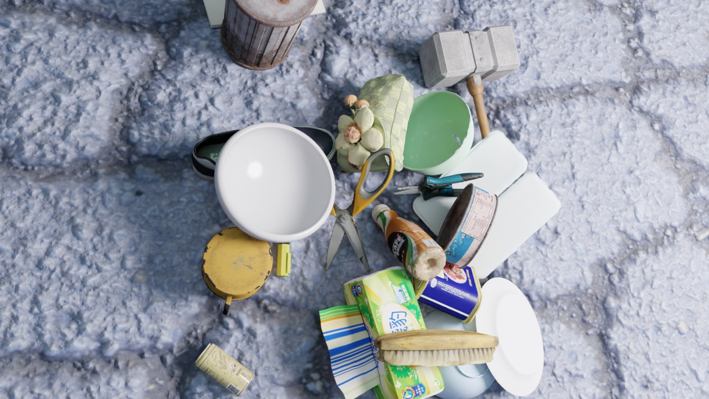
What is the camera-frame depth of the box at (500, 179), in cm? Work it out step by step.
Edge pixels: (435, 234), (524, 157)
Physical span across the view ~ 20.5 cm
Span in pixels = sqrt((524 - 435)**2 + (234 - 157)**2) = 118 px
Focal length ~ 510 px
Distance = focal length * physical span / span in pixels = 510 * 20.5 / 118 = 88.6 cm
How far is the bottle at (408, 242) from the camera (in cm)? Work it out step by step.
Edge pixels: (373, 208), (438, 274)
Physical span across the view ~ 14.4 cm
Span in pixels = sqrt((438 - 373)**2 + (274 - 208)**2) = 93 px
Distance = focal length * physical span / span in pixels = 510 * 14.4 / 93 = 79.0 cm
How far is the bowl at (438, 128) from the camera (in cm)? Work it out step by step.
Edge pixels: (438, 90), (438, 175)
Physical span across the view ~ 14.4 cm
Span in pixels = 175 - 90 = 85 px
Distance = focal length * physical span / span in pixels = 510 * 14.4 / 85 = 86.4 cm
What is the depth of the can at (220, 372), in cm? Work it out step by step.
Edge pixels: (201, 353), (247, 386)
Physical span across the view ~ 8.2 cm
Span in pixels = sqrt((247 - 201)**2 + (386 - 353)**2) = 57 px
Distance = focal length * physical span / span in pixels = 510 * 8.2 / 57 = 73.4 cm
